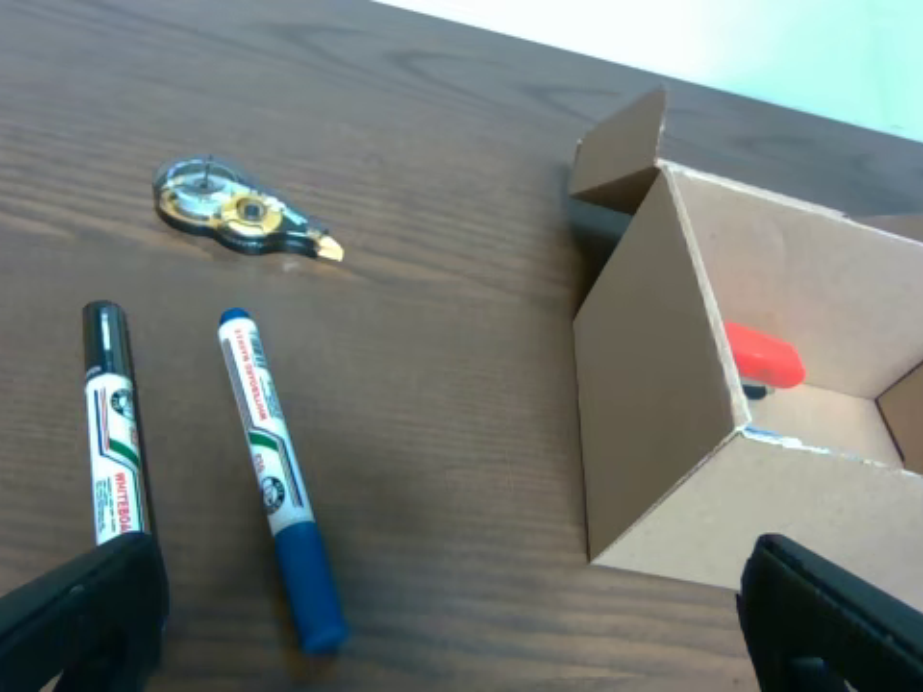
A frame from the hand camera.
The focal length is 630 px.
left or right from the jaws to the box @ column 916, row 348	right
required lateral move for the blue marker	left
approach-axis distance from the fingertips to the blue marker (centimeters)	10.3
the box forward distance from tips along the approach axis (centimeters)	22.6
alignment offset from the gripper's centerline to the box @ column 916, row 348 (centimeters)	24.9 to the right, 7.3 down
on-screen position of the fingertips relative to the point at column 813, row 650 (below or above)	above
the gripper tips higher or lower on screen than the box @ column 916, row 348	lower
